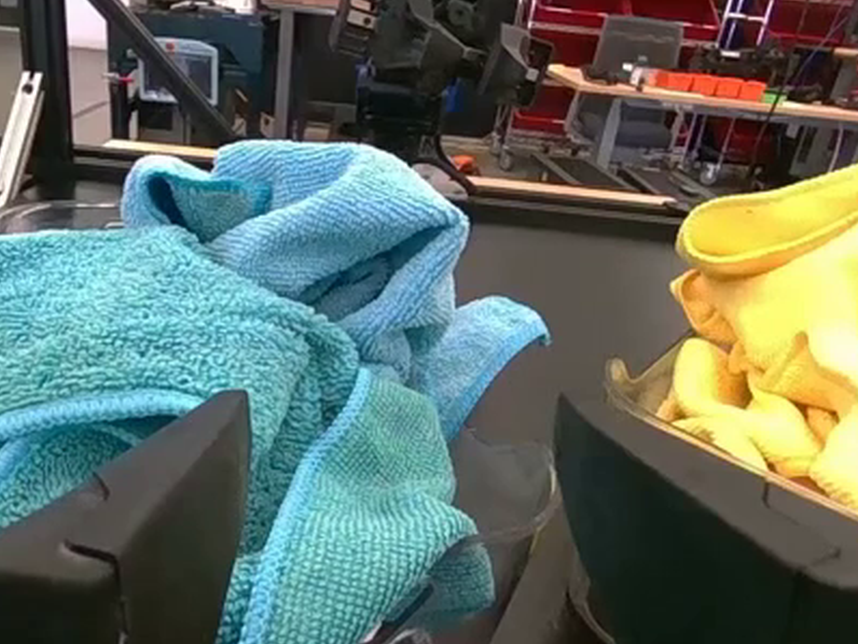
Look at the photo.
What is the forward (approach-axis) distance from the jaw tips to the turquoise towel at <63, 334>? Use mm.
about 83 mm

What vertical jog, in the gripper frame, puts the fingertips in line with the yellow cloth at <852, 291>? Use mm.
down: 35 mm

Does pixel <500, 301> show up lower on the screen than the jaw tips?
no

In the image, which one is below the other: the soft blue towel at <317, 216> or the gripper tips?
the gripper tips

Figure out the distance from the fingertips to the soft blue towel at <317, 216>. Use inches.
about 4.7 in

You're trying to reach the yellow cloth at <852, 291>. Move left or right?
right

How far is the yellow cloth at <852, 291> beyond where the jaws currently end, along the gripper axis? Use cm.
about 15.4 cm

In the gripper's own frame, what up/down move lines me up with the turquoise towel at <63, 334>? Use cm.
down: 2.2 cm

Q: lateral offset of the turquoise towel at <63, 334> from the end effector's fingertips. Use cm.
left: 8.8 cm

